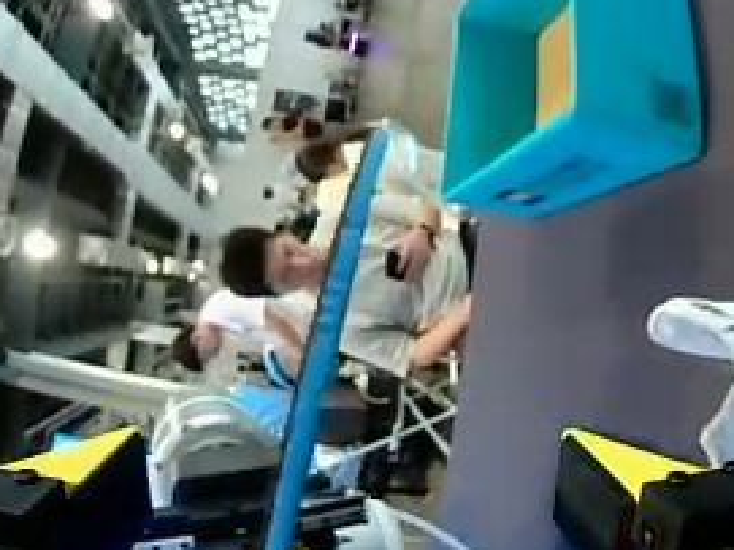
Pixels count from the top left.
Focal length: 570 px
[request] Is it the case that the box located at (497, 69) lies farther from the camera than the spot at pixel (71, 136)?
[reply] No.
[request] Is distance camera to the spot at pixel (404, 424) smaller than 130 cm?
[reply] No.
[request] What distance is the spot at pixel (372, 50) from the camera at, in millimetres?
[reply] Its depth is about 6544 mm.
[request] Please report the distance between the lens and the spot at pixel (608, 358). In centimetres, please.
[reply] Maybe 55.5 cm.
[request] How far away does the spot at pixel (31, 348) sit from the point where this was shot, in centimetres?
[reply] It's roughly 663.1 cm from the lens.
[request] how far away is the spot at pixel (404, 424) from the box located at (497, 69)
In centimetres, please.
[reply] ~232.1 cm
